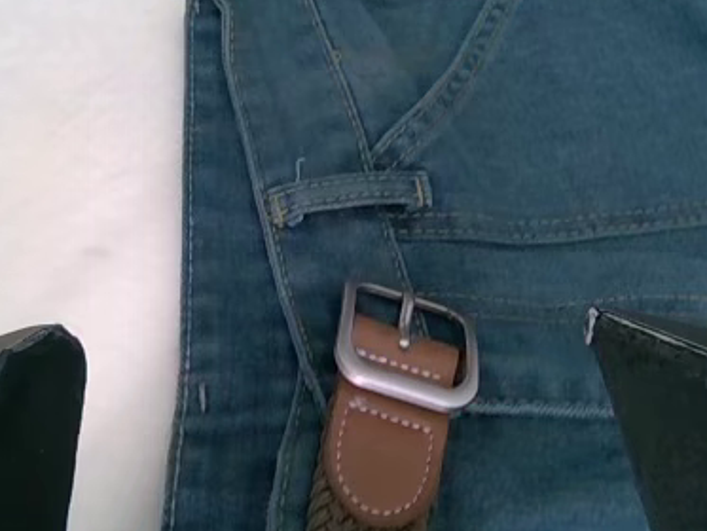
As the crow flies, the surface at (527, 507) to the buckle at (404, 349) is 51 millimeters.
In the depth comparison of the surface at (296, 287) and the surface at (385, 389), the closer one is the surface at (385, 389).
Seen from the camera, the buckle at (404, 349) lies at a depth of 196 millimeters.
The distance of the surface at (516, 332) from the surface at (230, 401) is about 86 millimeters.
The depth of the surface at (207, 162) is 246 millimeters.
